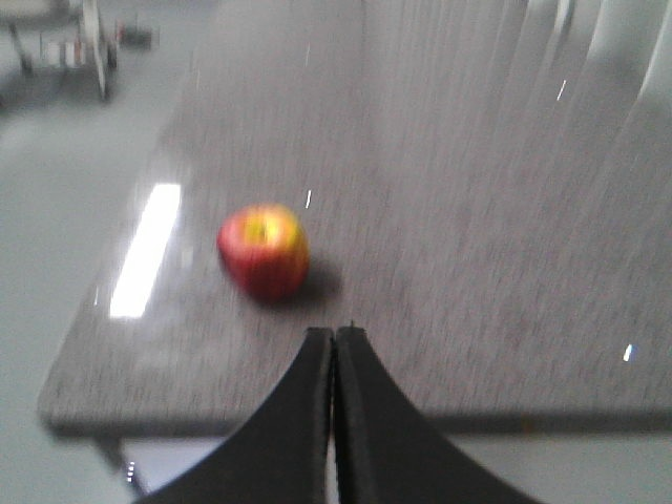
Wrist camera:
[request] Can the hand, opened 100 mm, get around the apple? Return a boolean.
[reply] True
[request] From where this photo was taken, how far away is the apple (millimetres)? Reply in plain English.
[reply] The range from the camera to the apple is 396 mm.
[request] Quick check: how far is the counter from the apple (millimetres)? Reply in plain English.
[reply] The 3D distance between the counter and the apple comes to 295 mm.
